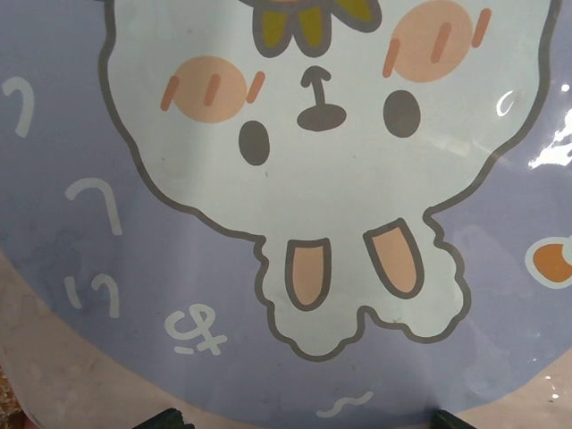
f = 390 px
### Work out how far point <335, 354> is from point <8, 232>. Give it in centimetres. No need to be exact.
8

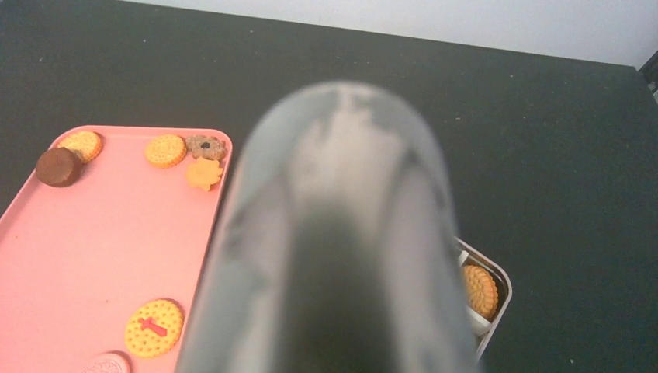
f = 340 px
### Work out how far point <621, 305> is from point <629, 91>. Give it in centimetres. No need to be exact.
35

